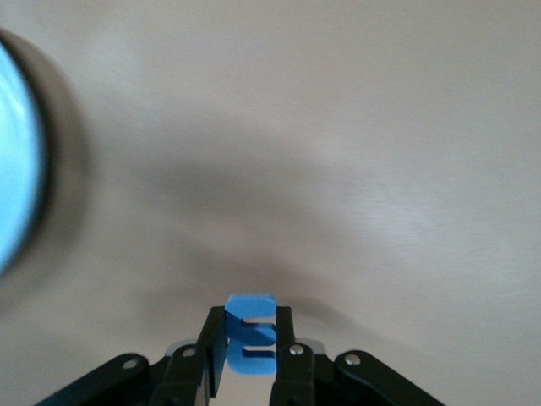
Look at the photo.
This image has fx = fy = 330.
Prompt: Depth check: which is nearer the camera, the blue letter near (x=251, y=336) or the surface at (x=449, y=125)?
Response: blue letter near (x=251, y=336)

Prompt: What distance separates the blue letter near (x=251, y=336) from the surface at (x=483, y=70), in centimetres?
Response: 18.3

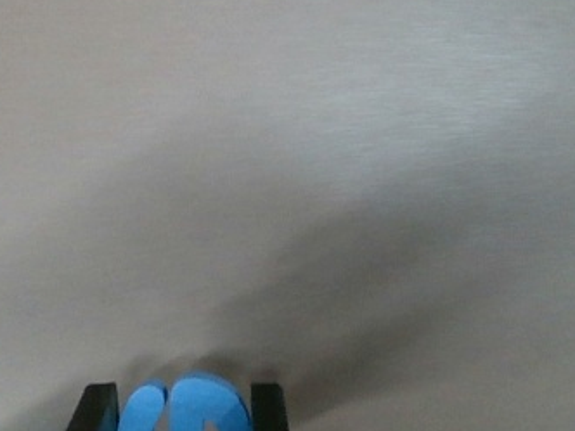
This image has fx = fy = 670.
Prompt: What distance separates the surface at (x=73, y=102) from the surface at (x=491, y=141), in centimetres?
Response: 10.9

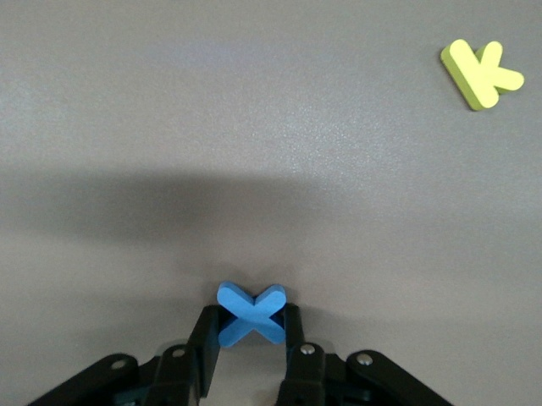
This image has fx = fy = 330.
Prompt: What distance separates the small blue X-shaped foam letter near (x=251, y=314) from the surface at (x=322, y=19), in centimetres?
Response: 13.2

